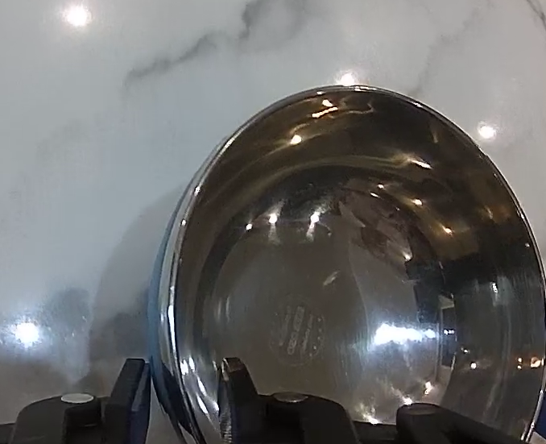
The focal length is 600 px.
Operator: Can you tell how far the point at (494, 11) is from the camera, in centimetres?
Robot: 33.4 cm
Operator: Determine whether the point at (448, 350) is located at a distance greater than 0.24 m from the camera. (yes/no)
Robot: No
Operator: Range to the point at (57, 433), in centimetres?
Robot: 8.4 cm
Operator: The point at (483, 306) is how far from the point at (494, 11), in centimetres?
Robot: 22.7 cm
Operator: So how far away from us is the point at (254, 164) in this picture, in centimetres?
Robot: 16.9 cm
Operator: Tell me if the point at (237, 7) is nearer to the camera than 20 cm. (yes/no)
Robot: No
